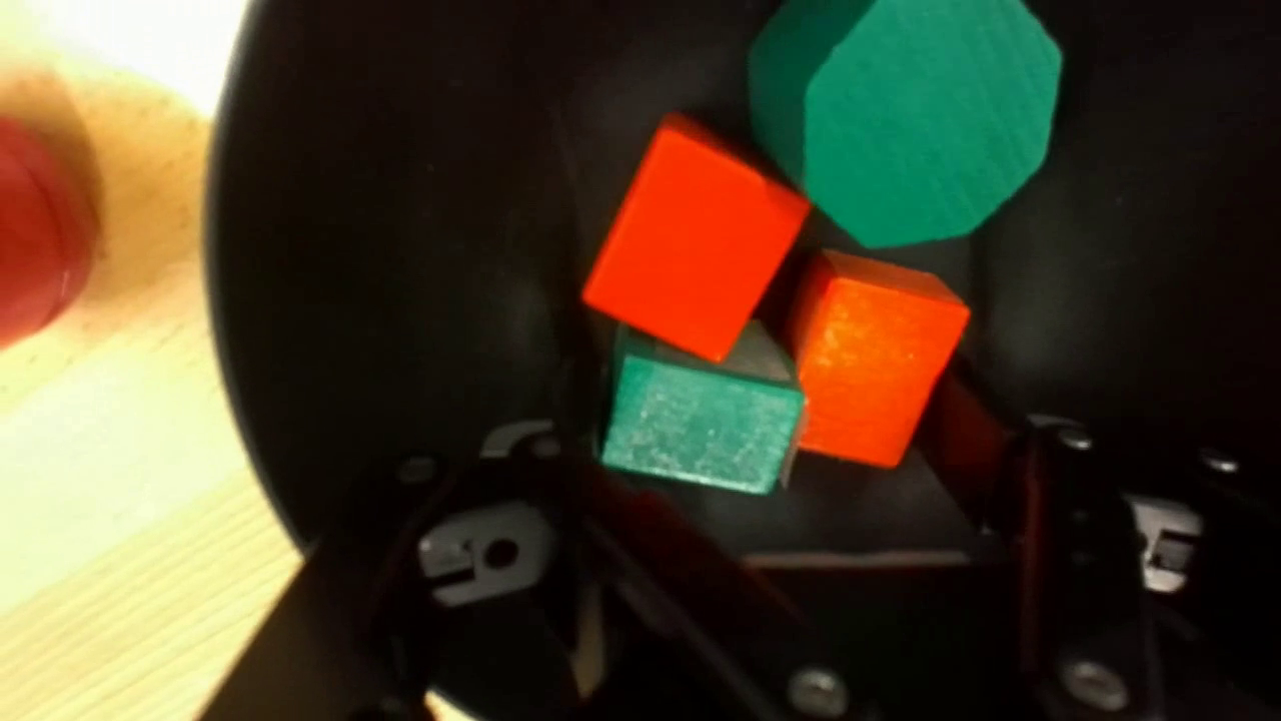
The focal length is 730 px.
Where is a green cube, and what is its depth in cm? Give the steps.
Pixel: (702, 427)
Edges: (615, 388), (802, 414)
Span in the image = sqrt((802 - 615)^2 + (414 - 388)^2) = 189 px
Real span: about 3.2 cm
Distance from the camera = focal length * real span / span in the image = 730 * 3.2 / 189 = 12.4 cm
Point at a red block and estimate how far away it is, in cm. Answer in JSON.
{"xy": [879, 372], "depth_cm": 13.8}
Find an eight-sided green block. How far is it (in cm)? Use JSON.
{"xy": [927, 121], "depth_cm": 10.1}
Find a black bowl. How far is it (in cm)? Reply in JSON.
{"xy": [381, 181], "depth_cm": 11.9}
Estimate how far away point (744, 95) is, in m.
0.143
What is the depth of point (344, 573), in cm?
8.9
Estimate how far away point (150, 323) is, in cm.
17.2
